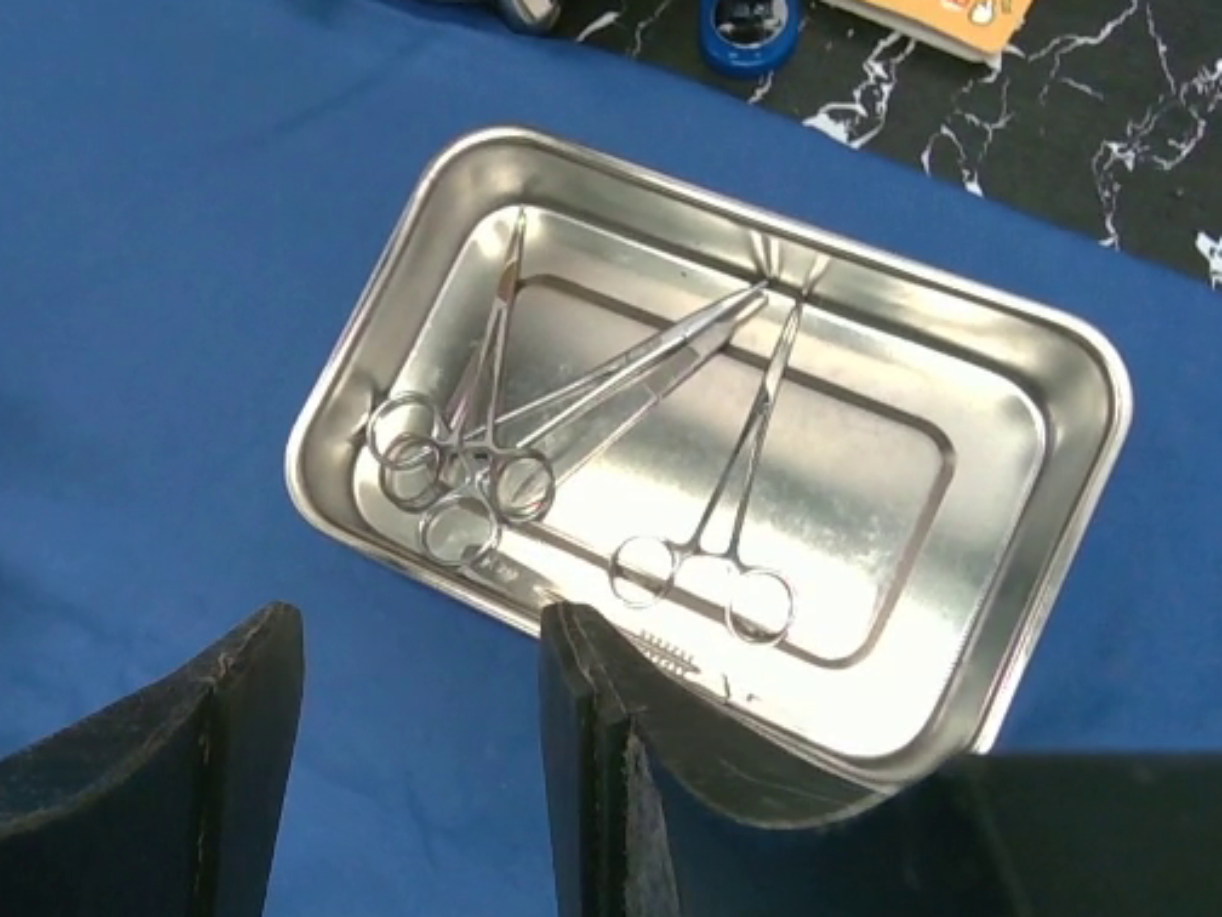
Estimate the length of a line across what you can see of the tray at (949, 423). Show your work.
Physical span ≈ 23.7 cm
Edges: (368, 289), (1057, 588)
Apparent span = √((1057 - 368)² + (588 - 289)²) = 751 px
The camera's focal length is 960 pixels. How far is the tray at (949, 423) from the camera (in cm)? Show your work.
Depth = focal length · physical span / apparent span = 960 · 23.7 / 751 = 30.3 cm
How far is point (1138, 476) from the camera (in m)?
0.311
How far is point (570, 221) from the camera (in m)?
0.370
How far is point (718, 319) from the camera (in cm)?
35.0
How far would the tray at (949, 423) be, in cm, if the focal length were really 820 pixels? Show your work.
Depth = focal length · physical span / apparent span = 820 · 23.7 / 751 = 25.9 cm
